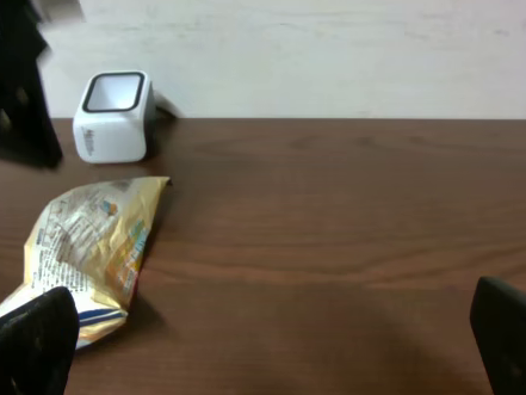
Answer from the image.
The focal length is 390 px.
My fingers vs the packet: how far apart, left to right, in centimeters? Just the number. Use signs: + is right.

-14.5

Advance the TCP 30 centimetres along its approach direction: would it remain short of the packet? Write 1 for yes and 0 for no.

0

